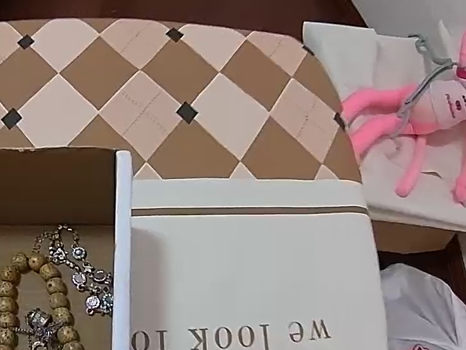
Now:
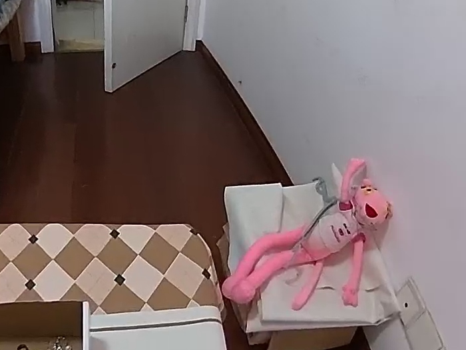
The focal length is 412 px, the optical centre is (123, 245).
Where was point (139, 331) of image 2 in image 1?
[228, 221]
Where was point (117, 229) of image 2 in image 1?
[179, 29]
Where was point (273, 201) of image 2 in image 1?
[365, 49]
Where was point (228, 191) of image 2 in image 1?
[308, 26]
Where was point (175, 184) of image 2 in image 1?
[229, 19]
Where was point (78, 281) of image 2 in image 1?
[106, 112]
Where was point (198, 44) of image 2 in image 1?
out of view
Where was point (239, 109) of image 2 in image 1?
out of view
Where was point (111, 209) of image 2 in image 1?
hidden
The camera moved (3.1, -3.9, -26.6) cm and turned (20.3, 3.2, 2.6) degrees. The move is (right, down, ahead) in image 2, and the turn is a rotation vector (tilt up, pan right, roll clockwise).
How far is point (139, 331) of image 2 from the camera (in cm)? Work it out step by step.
Same point in image 1: (228, 221)
Lens distortion: small
Corrected for the turn = (228, 221) rotated by (-20.3, -3.2, -2.6) degrees = (210, 366)
Shift in x = 210 - 139 = 71 px
Pixels from centre = 210 - 123 = 87 px
Depth = (focal length * move right - pixels from centre * move ahead) / shift = (412 * 3.1 - 87 * (-26.6)) / 71 = (1277.2 - (-2314.2)) / 71 = 3591.4 / 71 = 50.6 cm
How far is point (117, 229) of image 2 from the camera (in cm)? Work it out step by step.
Same point in image 1: (179, 29)
Lens distortion: too large to triangulate
Estimated depth ≈ 61.5 cm
